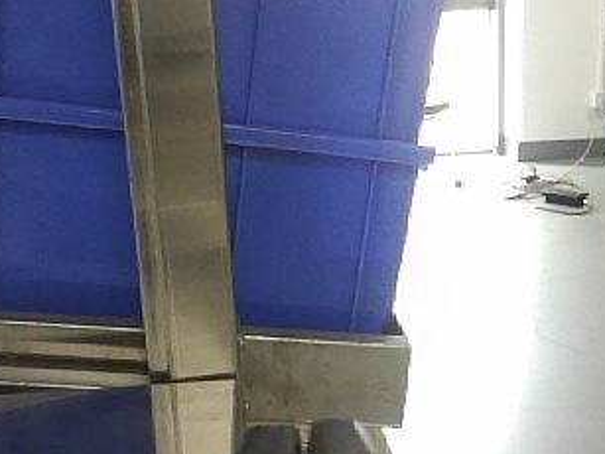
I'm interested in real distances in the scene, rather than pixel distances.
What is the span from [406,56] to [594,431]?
2.042 meters

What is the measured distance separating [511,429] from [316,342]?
6.449 feet

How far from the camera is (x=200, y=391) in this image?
25.72 inches

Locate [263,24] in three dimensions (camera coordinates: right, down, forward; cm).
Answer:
(-2.9, -14.5, 70.5)

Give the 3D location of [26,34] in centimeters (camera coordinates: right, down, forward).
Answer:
(-19.5, -13.5, 69.2)

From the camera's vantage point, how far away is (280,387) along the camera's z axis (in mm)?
734

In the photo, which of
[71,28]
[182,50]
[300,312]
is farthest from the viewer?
[300,312]

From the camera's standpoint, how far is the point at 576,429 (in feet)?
8.350

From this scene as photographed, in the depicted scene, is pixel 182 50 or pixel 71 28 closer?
pixel 182 50

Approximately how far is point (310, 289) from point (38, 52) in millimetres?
269

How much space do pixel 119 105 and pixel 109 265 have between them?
0.124 m

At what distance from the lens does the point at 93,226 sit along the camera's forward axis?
2.404 ft

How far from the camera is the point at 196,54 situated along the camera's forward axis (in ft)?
2.034

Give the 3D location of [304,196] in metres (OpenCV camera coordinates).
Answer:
(0.001, -0.023, 0.745)

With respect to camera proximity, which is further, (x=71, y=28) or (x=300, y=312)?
(x=300, y=312)

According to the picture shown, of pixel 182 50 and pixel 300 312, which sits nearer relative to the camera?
pixel 182 50

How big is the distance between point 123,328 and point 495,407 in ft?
7.043

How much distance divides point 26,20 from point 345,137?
0.242m

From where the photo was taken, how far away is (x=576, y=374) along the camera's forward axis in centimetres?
287.7

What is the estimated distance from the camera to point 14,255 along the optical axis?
0.738m

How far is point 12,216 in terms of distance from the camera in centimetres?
72.9

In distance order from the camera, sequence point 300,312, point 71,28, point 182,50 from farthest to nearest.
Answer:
1. point 300,312
2. point 71,28
3. point 182,50

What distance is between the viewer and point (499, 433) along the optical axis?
8.392ft
